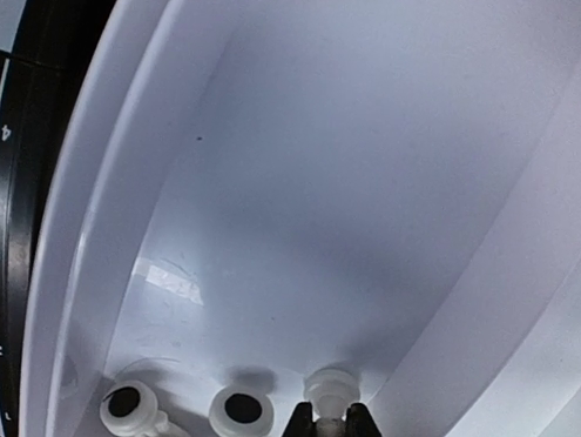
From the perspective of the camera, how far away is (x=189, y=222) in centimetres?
9.2

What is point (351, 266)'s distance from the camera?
95 millimetres

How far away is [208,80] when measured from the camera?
0.264ft

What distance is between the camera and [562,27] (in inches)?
2.96

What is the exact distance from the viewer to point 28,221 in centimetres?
8.0

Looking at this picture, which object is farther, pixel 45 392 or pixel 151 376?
pixel 151 376

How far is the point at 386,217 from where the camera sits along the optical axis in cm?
9.1

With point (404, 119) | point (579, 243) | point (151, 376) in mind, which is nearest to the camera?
point (579, 243)

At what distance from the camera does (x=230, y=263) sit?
9.5 cm

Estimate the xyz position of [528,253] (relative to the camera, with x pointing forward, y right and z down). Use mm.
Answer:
(75, 51, 8)

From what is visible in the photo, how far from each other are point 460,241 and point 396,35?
5.2 cm

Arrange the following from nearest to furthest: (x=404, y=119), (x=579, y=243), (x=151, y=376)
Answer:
(x=579, y=243), (x=404, y=119), (x=151, y=376)

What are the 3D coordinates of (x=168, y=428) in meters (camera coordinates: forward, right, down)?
(0.104, -0.037, 0.062)

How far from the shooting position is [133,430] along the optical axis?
94 mm

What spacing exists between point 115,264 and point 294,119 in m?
0.049

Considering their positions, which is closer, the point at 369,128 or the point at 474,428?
the point at 369,128

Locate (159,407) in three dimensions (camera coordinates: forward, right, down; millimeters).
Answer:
(110, -42, 58)

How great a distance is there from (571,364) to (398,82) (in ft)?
0.370

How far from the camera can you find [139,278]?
9.6 centimetres

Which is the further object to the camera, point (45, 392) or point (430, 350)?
point (430, 350)

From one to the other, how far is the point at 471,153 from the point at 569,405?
0.361 ft

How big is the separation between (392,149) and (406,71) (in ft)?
0.059

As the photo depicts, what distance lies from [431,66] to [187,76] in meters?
0.052
